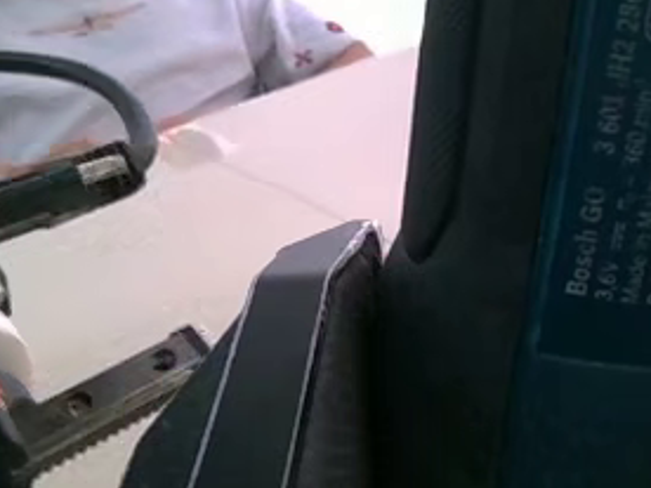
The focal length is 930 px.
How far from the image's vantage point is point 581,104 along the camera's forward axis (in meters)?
0.065

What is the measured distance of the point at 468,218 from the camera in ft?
0.236

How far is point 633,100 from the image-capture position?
6.4 cm

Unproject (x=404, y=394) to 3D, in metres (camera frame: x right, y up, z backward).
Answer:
(0.007, -0.013, -0.081)

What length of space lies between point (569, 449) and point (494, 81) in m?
0.031

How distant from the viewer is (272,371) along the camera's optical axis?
0.224 feet

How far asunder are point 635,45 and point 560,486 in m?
0.037

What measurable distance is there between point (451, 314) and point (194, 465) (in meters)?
0.024

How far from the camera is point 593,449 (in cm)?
7.5

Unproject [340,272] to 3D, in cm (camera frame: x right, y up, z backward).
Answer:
(0.1, -0.2, -8.0)

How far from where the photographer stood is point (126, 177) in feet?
0.502

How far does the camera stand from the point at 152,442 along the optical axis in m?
0.067

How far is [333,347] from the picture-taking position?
0.239ft

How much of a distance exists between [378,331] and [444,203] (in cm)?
1.6

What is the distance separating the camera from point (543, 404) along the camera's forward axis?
7.4cm

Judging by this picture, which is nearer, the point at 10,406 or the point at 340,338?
the point at 340,338

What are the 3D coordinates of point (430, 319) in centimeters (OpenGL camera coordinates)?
(0.9, -0.6, -7.7)

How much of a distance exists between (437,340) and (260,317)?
0.58 inches

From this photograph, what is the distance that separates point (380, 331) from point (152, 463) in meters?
0.025

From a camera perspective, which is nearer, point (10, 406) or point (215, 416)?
point (215, 416)

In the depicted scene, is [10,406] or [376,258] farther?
[10,406]
